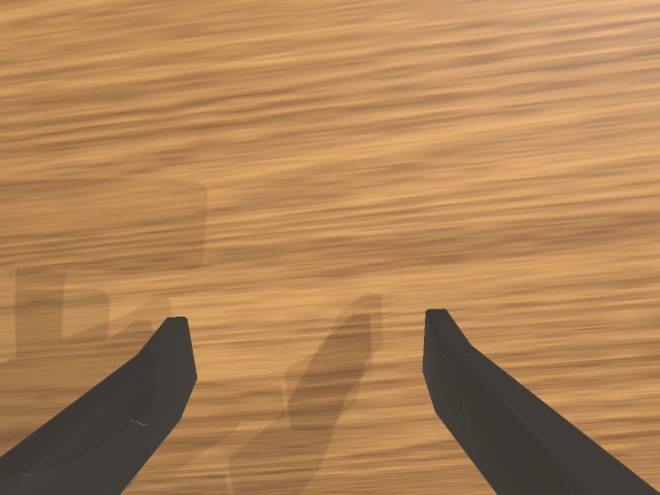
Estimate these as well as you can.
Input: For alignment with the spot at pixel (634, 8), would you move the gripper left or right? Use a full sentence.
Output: From the hand's current position, the spot at pixel (634, 8) is to the right.
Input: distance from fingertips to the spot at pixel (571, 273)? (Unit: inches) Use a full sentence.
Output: Distance from the claw tips to the spot at pixel (571, 273) is estimated at 3.5 inches.
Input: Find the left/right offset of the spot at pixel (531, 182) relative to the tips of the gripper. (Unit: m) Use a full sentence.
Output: The lateral move that lines the hand up with the spot at pixel (531, 182) is 0.067 meters right.
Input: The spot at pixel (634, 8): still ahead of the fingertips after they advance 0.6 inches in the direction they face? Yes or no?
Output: yes
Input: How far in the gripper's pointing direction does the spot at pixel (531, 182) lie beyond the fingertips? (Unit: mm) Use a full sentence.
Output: The forward distance from the fingertips along the gripper's axis to the spot at pixel (531, 182) is 29 millimeters.
